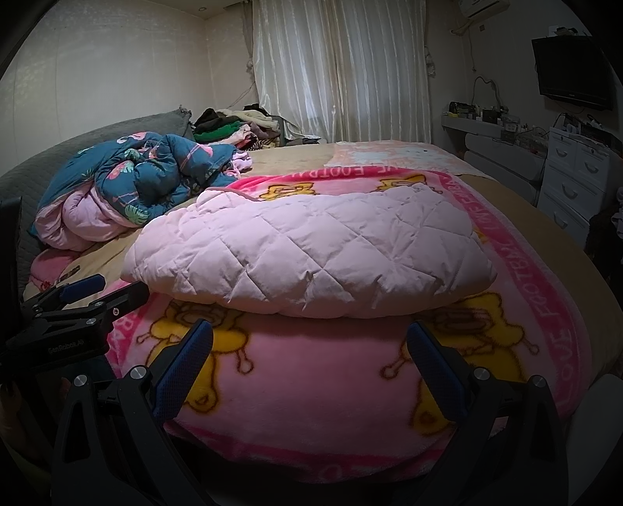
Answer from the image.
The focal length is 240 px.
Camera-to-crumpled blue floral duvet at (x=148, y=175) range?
79.8 cm
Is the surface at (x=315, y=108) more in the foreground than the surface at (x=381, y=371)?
no
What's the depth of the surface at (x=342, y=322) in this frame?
29.7 cm
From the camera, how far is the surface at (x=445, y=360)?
7.9 cm
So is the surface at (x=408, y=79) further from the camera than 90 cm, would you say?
yes
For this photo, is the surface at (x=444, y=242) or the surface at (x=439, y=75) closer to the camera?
the surface at (x=444, y=242)
